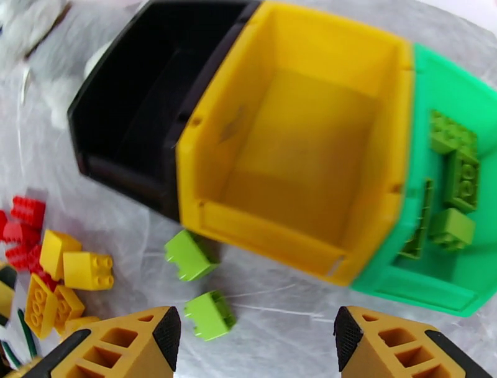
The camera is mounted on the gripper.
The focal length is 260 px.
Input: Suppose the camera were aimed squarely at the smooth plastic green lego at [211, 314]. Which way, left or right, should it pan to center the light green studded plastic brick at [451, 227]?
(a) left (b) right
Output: (b) right
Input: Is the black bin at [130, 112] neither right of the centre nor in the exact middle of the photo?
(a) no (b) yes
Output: (b) yes
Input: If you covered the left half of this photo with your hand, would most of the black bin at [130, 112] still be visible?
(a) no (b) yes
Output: (a) no
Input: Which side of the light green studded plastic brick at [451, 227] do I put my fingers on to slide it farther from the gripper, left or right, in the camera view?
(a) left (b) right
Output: (a) left
